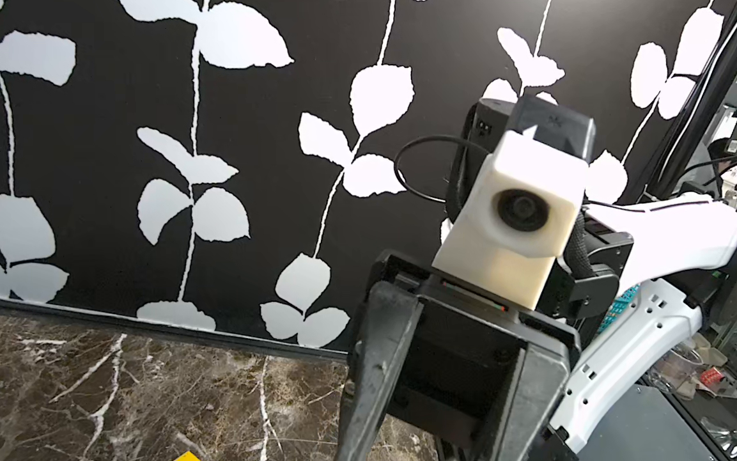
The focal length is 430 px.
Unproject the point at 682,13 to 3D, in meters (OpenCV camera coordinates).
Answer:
(0.456, -0.297, 0.562)

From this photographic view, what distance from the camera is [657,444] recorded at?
0.65m

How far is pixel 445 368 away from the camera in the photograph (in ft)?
0.58

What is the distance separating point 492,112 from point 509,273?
74 mm

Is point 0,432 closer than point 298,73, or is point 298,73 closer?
point 0,432

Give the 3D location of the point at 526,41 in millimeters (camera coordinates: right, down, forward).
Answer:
(221, -246, 576)

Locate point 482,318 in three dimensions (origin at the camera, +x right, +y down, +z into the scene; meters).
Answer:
(0.046, 0.033, 0.166)

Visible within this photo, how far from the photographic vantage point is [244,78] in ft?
1.95

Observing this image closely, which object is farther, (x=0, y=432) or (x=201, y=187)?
(x=201, y=187)

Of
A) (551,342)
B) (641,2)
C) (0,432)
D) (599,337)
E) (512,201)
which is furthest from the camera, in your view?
(641,2)

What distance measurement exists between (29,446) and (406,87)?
54.1cm

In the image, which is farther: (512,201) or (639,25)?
(639,25)

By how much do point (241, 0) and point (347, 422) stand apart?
1.767 ft

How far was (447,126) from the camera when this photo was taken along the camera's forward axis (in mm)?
619

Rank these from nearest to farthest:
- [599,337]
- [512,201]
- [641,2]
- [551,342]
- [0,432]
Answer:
[512,201] → [551,342] → [599,337] → [0,432] → [641,2]

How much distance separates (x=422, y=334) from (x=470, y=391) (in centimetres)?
3.2

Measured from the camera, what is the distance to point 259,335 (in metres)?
0.74

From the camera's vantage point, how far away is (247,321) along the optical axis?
72.6 cm

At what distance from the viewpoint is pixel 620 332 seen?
0.40 meters

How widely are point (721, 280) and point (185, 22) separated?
646 millimetres

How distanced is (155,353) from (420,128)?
442 millimetres

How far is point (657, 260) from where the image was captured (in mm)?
302

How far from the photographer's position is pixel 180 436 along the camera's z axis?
0.50 meters
